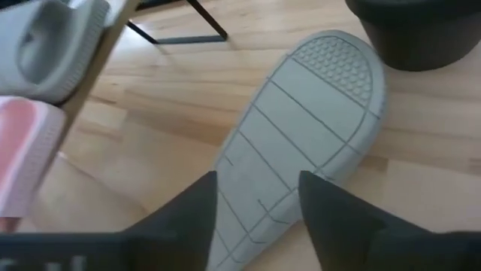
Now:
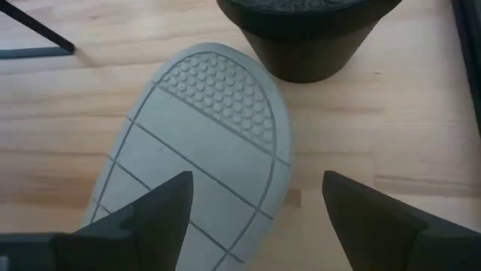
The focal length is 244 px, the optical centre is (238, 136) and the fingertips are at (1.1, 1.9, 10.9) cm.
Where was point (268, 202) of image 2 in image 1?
[356, 140]
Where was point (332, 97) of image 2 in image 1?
[444, 85]
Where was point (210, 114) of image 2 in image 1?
[324, 78]
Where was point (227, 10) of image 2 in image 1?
[350, 4]
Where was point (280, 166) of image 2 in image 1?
[370, 117]
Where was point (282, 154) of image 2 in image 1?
[374, 109]
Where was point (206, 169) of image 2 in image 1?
[314, 113]
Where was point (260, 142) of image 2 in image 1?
[358, 99]
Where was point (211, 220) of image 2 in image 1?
[310, 147]
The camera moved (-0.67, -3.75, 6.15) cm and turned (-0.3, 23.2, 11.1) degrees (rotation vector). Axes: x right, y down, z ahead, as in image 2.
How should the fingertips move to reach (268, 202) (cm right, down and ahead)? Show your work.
Match in image 1: (356, 140)
Lens distortion: small
Corrected for the turn = (356, 140) rotated by (0.3, -23.2, -11.1) degrees = (248, 127)
Disparity in y = 127 − 202 = -75 px
Pixels from centre = 127 − 136 = -9 px
Depth = (focal length × move down − pixels from centre × move ahead) ÷ disparity = (244 × (-3.75) − (-9) × 6.15) ÷ (-75) = (-915 − (-55.35)) ÷ (-75) = -859.65 ÷ (-75) = 11.5 cm
Right of the camera = (x − centre x) × depth ÷ focal length = (268 − 238) × 11.5 ÷ 244 = 1.4 cm
Down from the camera = (y − centre y) × depth ÷ focal length = (202 − 136) × 11.5 ÷ 244 = 3.1 cm
From the fingertips = (right, down, depth) − fingertips = (1.4, 3.1, 11.5) − (1.1, 1.9, 10.9) = (0.3, 1.2, 0.6) cm
Between the fingers? maybe
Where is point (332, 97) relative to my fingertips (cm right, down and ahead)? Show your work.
Match in image 1: (444, 85)
Lens distortion: small
Corrected for the turn = (444, 85) rotated by (0.3, -23.2, -11.1) degrees = (303, 71)
Disparity in x = 303 − 332 = -29 px
Pixels from centre = 303 − 238 = 65 px
Depth = (focal length × move right − pixels from centre × move ahead) ÷ disparity = (244 × (-0.67) − 65 × 6.15) ÷ (-29) = (-163.48 − 399.75) ÷ (-29) = -563.23 ÷ (-29) = 19.4 cm
Right of the camera = (x − centre x) × depth ÷ focal length = (332 − 238) × 19.4 ÷ 244 = 7.5 cm
Down from the camera = (y − centre y) × depth ÷ focal length = (97 − 136) × 19.4 ÷ 244 = -3.1 cm
From the fingertips = (right, down, depth) − fingertips = (7.5, -3.1, 19.4) − (1.1, 1.9, 10.9) = (6.4, -5.0, 8.5) cm
Between the fingers? no
